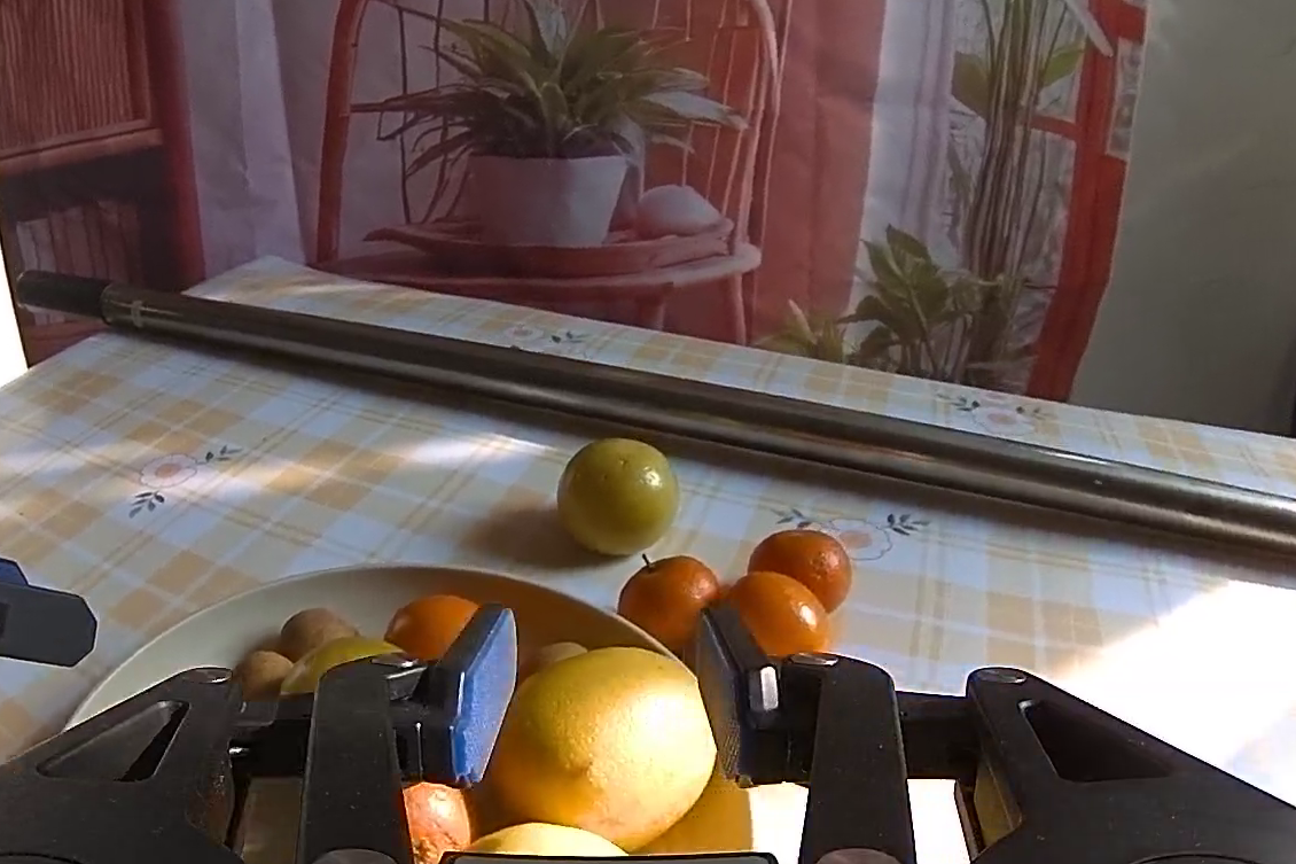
How far does the camera sit from the bowl at (188, 637)?
24.9 cm.
Measure the pole at (763, 420) to the large yellow fruit at (604, 746), straight line.
23.5 cm.
What's the distance to the pole at (763, 420) from the camera position?
40.0 cm.
For my lab report, what is the width of the green fruit at (616, 495)?
4.7 cm.
Which is the more distant of the large yellow fruit at (604, 746) and the green fruit at (616, 495)?
The green fruit.
